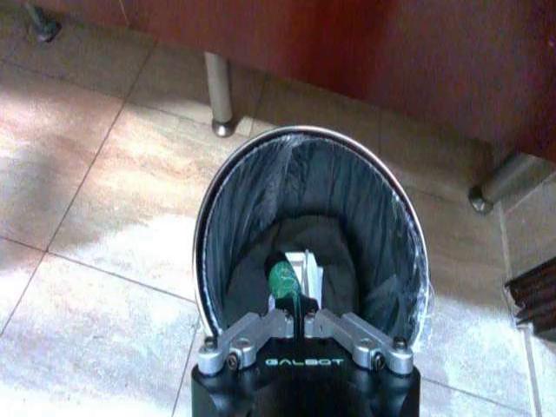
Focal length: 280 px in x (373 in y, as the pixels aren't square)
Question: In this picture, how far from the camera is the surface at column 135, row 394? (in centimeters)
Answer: approximately 45.1 cm

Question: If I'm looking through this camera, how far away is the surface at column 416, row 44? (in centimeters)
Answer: approximately 38.6 cm

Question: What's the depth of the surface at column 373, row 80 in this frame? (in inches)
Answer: approximately 17.1 in

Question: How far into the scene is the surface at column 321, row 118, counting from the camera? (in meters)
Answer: approximately 0.688 m

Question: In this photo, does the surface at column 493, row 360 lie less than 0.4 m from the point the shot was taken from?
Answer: no

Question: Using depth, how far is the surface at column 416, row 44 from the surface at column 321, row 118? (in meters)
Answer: approximately 0.314 m

